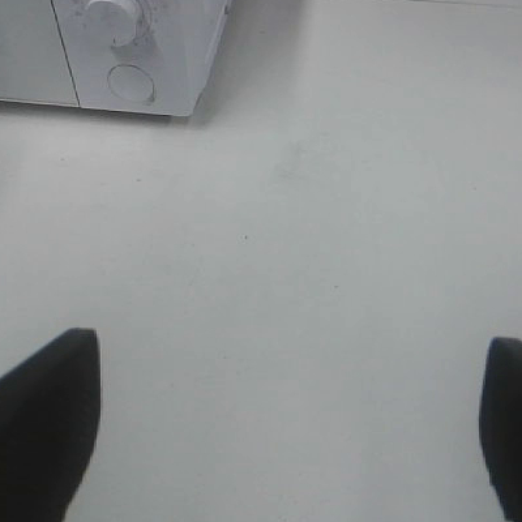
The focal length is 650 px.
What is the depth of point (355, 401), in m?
0.388
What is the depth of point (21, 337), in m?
0.410
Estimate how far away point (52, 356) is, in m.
0.102
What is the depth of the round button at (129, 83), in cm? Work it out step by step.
Actual span: about 3.6 cm
Endpoints: (108, 83), (153, 83)
Span in pixels = 153 - 108 = 45 px
Distance = focal length * actual span / span in pixels = 650 * 3.6 / 45 = 52.0 cm
